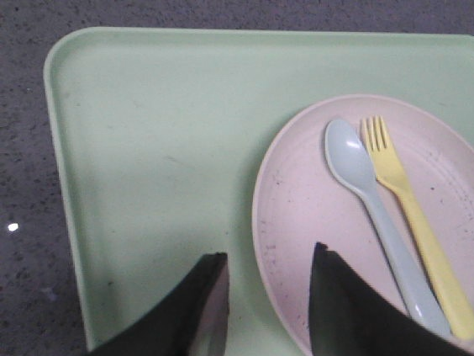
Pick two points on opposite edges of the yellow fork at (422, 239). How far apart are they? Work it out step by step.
Actual span ≈ 15.7 cm
Edge pixels: (366, 121), (469, 338)
Span in the image = √((469 - 366)² + (338 - 121)²) = 240 px
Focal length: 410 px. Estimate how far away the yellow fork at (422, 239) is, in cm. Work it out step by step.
Distance from the camera = focal length × actual span / span in the image = 410 × 15.7 / 240 = 26.8 cm
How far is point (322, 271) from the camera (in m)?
0.108
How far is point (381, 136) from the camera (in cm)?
29.8
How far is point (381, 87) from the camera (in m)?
0.329
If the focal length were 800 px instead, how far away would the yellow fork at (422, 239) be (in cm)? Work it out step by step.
Distance from the camera = focal length × actual span / span in the image = 800 × 15.7 / 240 = 52.3 cm
